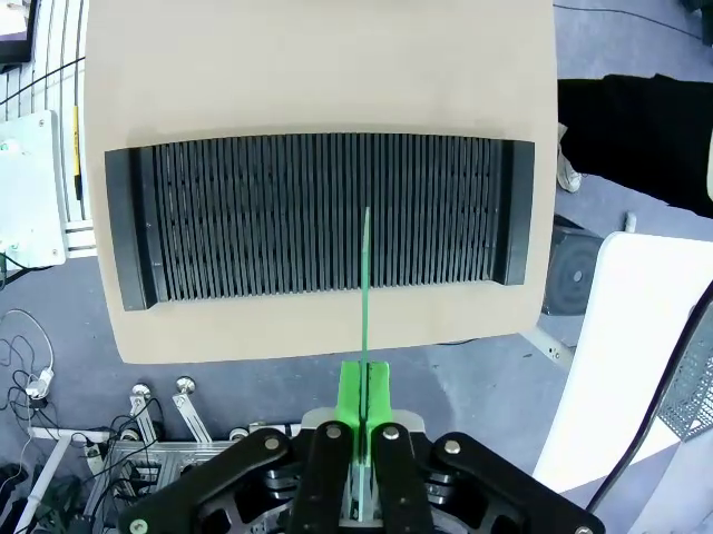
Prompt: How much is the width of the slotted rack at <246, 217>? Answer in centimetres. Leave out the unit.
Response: 17.8

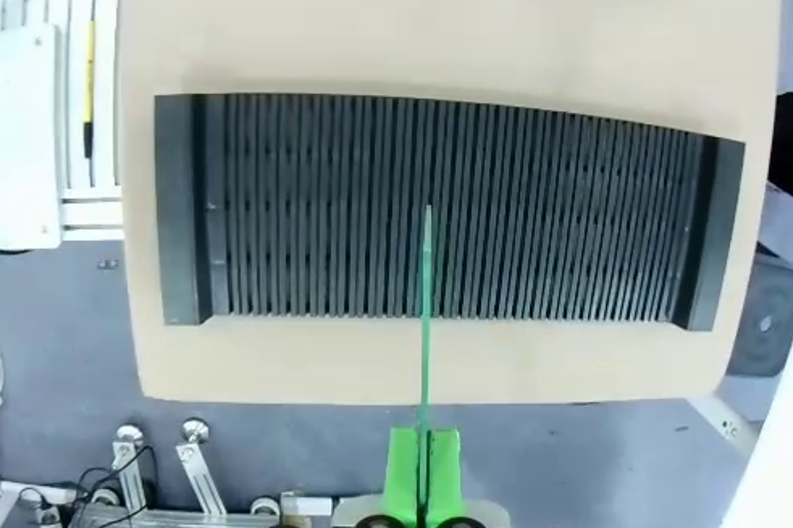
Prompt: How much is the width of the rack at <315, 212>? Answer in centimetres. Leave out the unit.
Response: 17.9

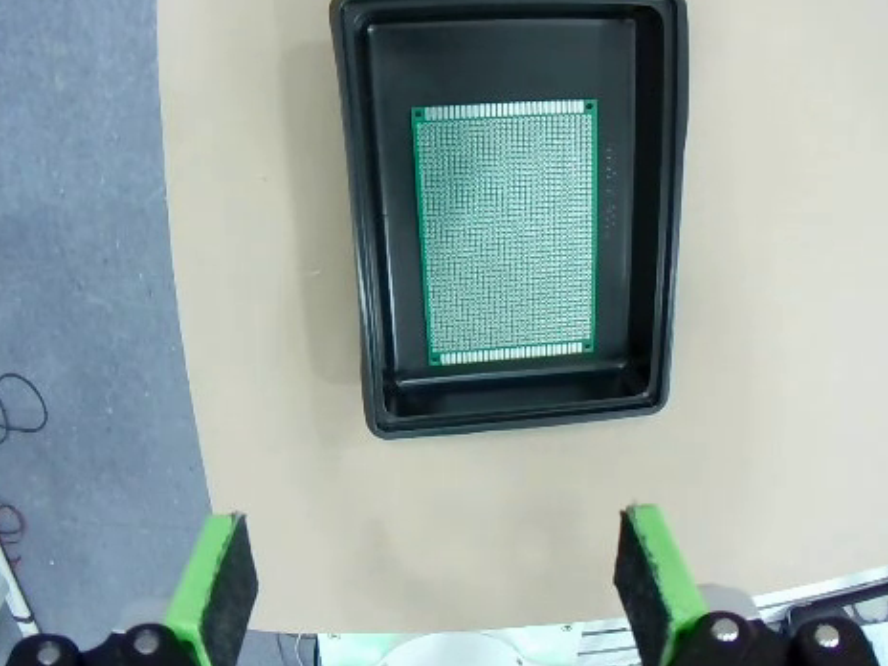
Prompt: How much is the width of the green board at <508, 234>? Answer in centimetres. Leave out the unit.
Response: 7.9

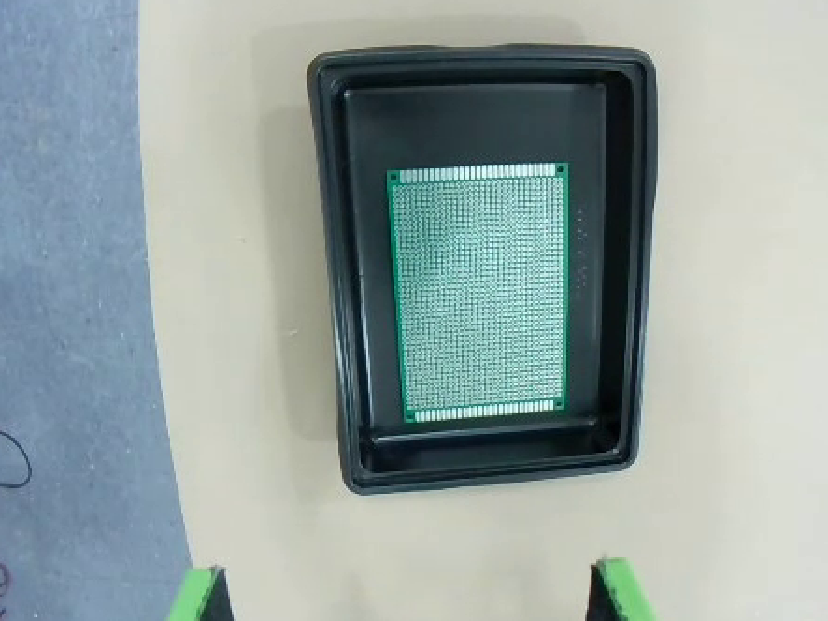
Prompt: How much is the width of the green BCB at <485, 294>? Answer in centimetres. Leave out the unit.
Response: 7.9

